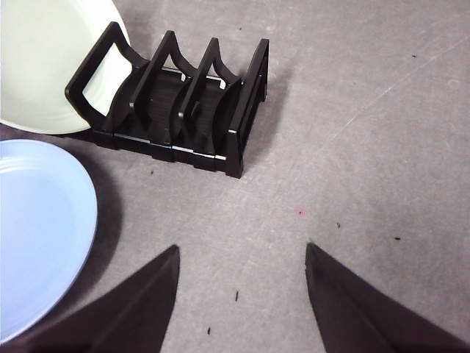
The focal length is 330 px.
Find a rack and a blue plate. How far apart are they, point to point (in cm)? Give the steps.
Rack: pixel (183, 114), depth ≈ 28.9 cm
Blue plate: pixel (48, 196), depth ≈ 32.7 cm
Offset across the image ≈ 15.8 cm
Depth offset = 32.7 - 28.9 = 3.8 cm
Total distance = √(offset across the image² + depth offset²) = √(15.8² + 3.8²) = 16.3 cm
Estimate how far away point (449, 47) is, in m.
0.421
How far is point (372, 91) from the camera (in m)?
0.391
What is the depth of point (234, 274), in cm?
29.6
